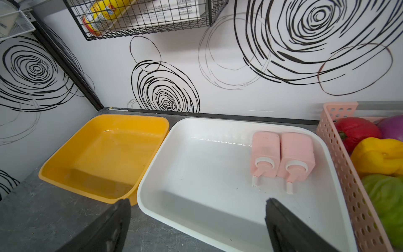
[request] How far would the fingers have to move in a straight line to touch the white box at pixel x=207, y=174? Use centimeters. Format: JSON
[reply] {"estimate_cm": 27.4}
